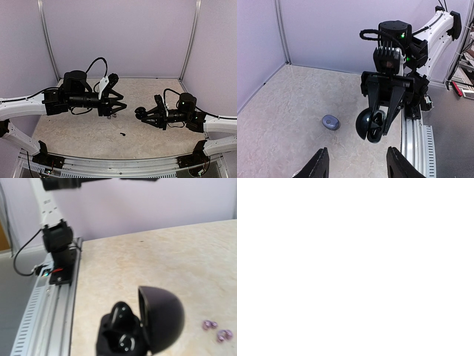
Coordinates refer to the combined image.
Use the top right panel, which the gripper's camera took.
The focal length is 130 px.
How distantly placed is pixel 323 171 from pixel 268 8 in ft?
2.672

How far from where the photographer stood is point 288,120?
44.6 cm

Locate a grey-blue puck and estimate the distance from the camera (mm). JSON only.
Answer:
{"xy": [331, 122], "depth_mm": 427}

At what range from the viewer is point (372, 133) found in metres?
0.173

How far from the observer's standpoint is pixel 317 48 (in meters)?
0.719

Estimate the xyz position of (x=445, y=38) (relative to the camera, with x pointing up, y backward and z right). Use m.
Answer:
(0.178, -0.364, 0.316)

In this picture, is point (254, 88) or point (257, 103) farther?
point (254, 88)

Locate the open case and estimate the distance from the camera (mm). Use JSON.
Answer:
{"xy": [365, 124], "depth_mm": 168}

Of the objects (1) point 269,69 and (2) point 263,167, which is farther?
(1) point 269,69

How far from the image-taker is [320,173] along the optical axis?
7.2cm

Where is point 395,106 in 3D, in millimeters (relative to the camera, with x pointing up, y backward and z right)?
(-27, -195, 62)

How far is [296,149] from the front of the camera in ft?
1.199

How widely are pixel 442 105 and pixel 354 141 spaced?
44.2 centimetres

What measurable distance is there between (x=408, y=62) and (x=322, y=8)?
0.520m

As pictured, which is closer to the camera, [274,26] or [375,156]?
[375,156]

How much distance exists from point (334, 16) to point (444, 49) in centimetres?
51.6

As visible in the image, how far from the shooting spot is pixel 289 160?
0.334 metres

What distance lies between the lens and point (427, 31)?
29.9 cm

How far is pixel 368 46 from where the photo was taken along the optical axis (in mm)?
648
